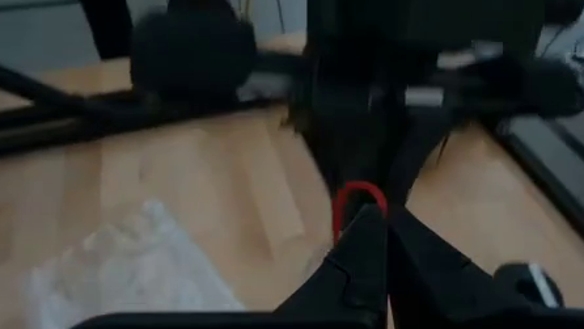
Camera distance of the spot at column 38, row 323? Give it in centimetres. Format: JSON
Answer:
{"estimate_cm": 42.2}
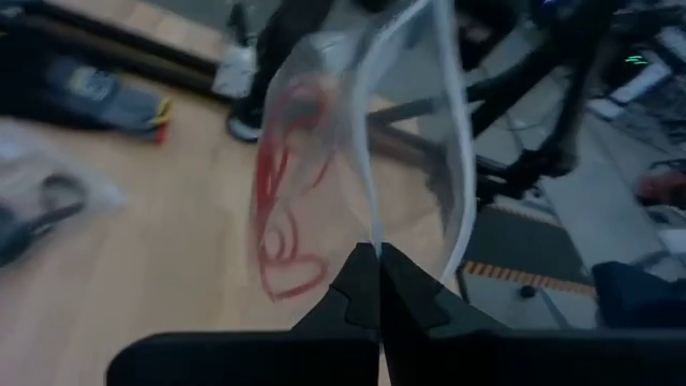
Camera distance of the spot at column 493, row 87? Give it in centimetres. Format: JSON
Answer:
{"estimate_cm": 56.1}
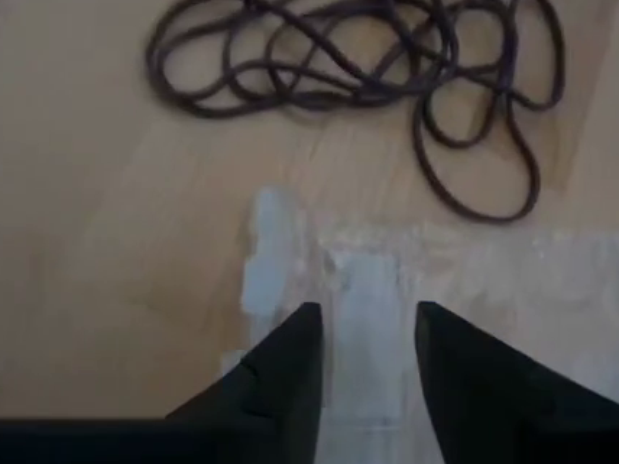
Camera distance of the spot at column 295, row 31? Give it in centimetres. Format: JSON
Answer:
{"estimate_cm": 14.5}
